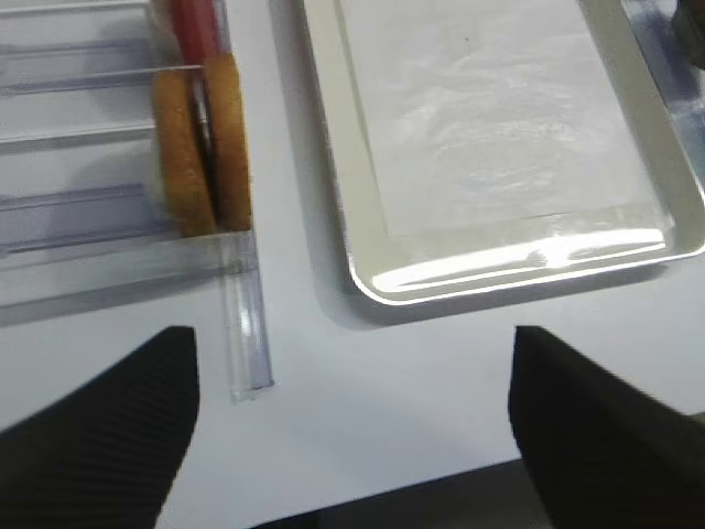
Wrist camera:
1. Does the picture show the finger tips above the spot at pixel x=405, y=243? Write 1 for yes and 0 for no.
0
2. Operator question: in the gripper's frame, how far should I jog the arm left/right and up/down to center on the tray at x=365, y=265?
0.009m to the right and 0.072m down
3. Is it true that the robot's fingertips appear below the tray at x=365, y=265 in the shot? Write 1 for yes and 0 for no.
1
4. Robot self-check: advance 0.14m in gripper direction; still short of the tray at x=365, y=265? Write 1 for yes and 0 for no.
1
